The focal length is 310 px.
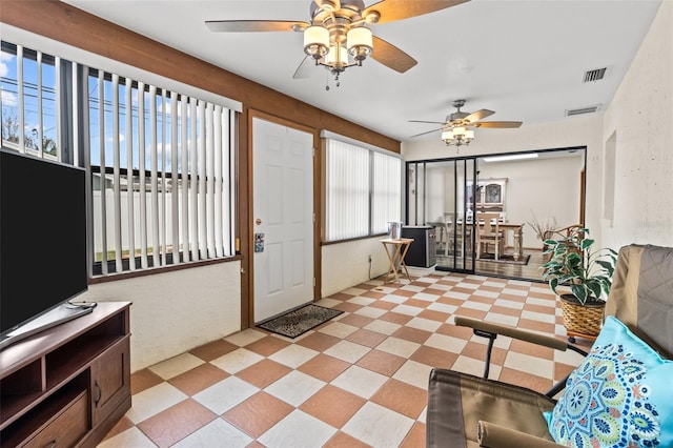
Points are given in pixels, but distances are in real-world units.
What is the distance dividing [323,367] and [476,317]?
6.65 ft

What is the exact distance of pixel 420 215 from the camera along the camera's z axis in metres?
6.55

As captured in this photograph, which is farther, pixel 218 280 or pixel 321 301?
pixel 321 301

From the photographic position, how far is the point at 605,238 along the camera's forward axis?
4.04 metres

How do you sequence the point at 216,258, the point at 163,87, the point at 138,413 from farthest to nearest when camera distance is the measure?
the point at 216,258
the point at 163,87
the point at 138,413

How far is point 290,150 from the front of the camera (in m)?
3.74

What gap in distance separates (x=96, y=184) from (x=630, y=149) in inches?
170

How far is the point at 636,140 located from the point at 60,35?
4289 mm

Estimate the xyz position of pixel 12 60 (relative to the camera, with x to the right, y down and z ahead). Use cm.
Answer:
(-191, -96, 185)

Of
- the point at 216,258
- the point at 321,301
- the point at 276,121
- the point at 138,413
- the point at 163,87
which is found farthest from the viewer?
the point at 321,301

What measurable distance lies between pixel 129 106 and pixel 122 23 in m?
0.57

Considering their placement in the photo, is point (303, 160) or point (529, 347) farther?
point (303, 160)

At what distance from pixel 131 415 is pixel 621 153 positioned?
4657 mm

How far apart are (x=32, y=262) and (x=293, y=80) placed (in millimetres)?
2643

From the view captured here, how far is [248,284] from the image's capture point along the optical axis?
3.28 meters

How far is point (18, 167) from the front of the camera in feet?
4.55

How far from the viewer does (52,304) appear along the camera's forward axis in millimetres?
1569

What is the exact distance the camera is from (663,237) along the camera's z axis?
1.95 meters

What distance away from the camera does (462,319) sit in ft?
5.49

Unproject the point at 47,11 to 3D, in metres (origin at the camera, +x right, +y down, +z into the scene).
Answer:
(-1.79, -1.32, 1.95)

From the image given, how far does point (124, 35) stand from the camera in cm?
230

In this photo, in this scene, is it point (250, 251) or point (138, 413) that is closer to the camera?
point (138, 413)

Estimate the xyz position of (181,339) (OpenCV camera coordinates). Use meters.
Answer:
(-1.32, 0.98, 2.67)
